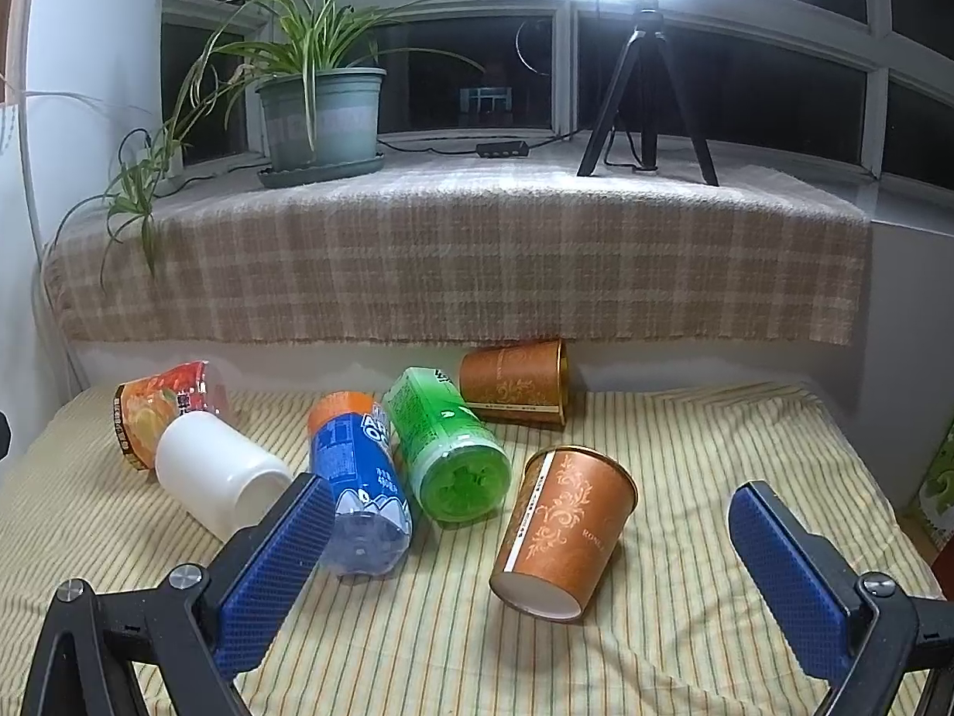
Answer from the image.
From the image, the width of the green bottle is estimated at 59 mm.
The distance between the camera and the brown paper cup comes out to 228 mm.
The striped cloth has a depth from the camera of 193 mm.
